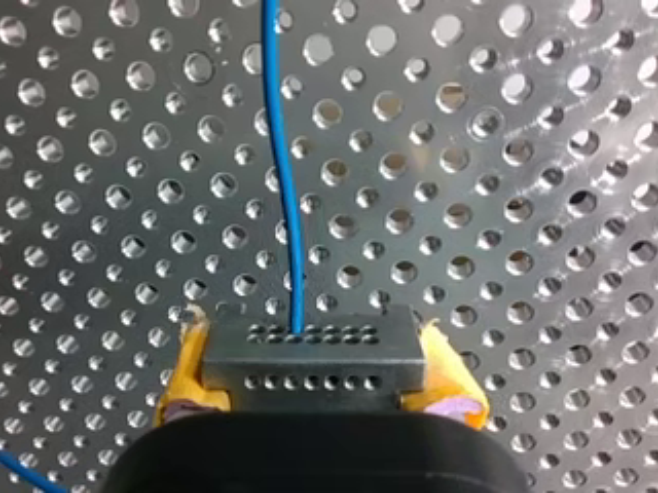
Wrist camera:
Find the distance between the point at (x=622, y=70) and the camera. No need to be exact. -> 20 centimeters
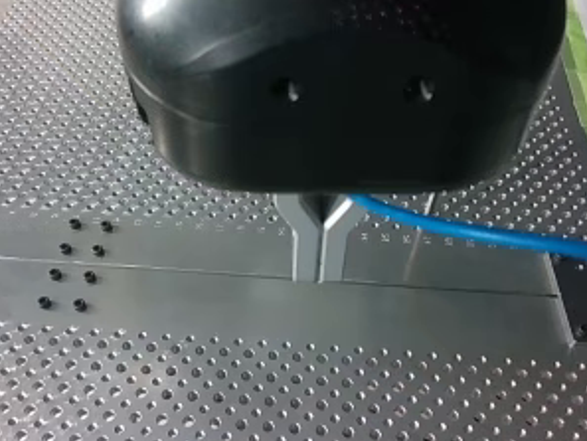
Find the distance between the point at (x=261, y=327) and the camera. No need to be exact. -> 50 centimeters
